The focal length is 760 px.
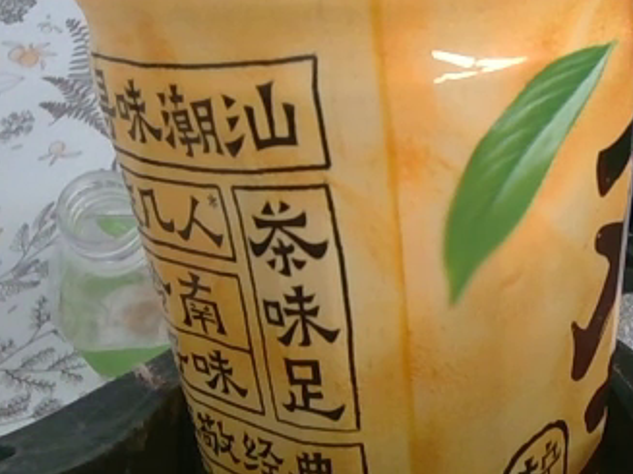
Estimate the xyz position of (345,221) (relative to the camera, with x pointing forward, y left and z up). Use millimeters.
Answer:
(73, -3, 2)

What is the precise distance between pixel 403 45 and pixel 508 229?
0.022 metres

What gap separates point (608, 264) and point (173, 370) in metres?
0.060

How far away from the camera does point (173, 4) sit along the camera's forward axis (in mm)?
68

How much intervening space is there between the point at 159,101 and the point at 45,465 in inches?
1.43

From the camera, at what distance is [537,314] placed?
8.0 centimetres

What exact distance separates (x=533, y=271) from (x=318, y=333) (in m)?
0.023

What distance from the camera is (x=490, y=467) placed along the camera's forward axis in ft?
0.281

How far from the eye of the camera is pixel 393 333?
78 mm

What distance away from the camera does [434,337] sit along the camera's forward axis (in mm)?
78

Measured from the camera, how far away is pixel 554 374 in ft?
0.276

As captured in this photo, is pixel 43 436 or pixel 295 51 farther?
pixel 43 436

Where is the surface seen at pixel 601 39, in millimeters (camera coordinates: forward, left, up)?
(70, -27, 19)

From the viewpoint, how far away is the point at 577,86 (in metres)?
0.071

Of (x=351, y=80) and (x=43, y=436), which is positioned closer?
(x=351, y=80)

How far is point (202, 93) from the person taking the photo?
2.81 inches

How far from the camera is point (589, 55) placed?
2.76 inches

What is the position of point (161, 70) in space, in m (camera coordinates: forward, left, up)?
(0.072, 0.014, 0.016)
